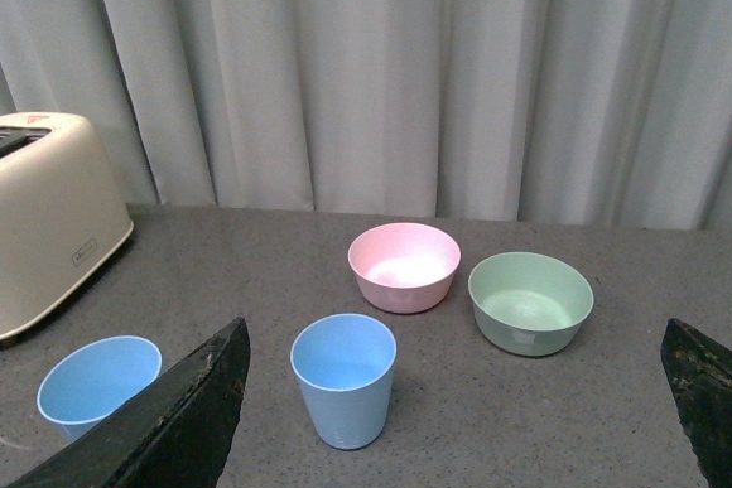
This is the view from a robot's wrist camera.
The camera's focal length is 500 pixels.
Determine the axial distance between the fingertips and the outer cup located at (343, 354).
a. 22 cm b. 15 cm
a
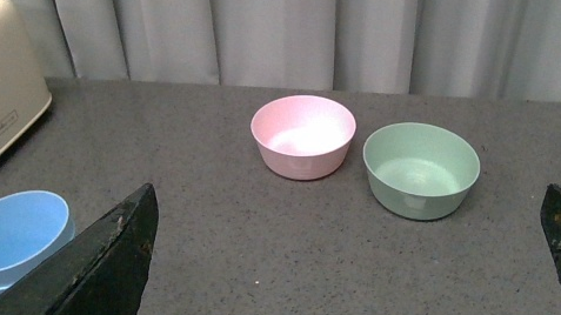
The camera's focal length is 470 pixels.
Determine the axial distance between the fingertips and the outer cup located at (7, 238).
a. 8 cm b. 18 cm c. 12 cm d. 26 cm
b
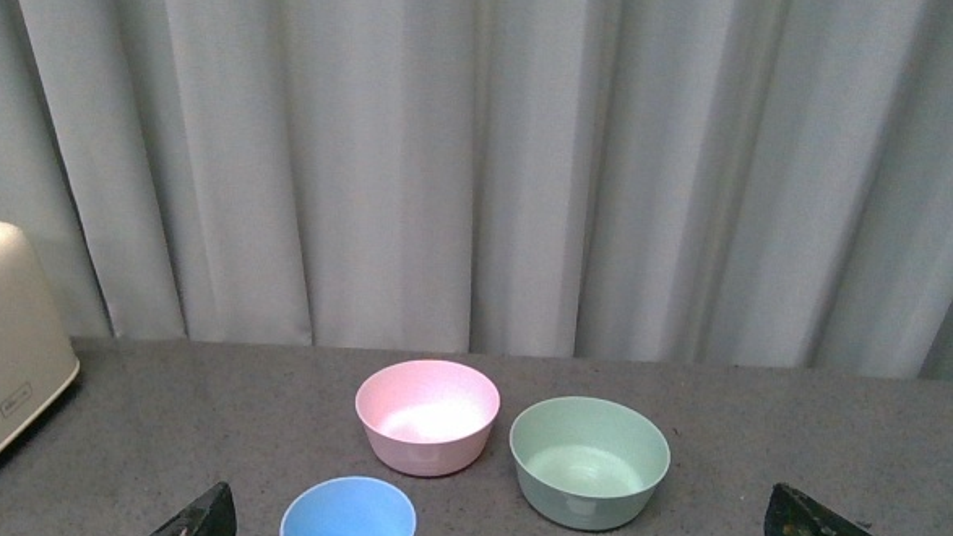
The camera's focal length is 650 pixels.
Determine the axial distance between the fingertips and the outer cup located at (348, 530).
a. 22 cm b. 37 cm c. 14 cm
a
